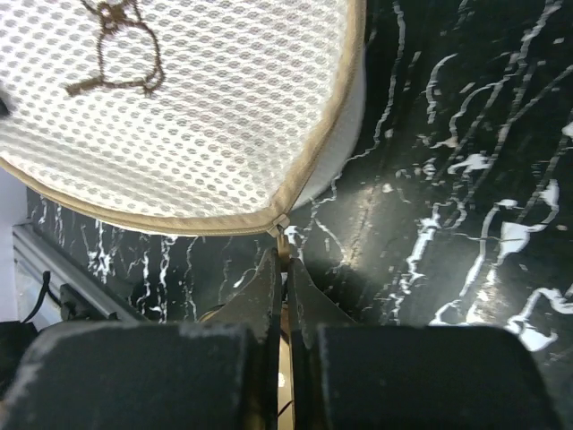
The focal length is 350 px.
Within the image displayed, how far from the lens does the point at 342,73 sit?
0.121 m

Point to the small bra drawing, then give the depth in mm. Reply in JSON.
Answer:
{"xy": [116, 44], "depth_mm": 125}

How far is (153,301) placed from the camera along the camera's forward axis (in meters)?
0.427

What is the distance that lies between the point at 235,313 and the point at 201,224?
63 mm

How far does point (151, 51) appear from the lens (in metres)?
0.126

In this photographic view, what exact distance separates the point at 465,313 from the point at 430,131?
0.386 ft

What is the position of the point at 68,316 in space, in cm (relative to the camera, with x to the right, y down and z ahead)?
(-34.4, 15.2, 53.9)

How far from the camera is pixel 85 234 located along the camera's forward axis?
0.499 m

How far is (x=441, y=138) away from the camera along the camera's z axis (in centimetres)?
21.5

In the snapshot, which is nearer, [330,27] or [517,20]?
[330,27]

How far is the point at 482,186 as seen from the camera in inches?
8.13

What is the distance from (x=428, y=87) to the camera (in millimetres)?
214

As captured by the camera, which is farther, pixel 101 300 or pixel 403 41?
pixel 101 300

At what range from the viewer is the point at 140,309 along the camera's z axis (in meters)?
0.449

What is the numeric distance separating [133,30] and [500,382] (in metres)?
0.144

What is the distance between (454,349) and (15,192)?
0.797m

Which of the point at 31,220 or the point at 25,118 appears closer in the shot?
the point at 25,118

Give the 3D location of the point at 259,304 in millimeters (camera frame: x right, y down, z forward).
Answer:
(-8, 21, 87)
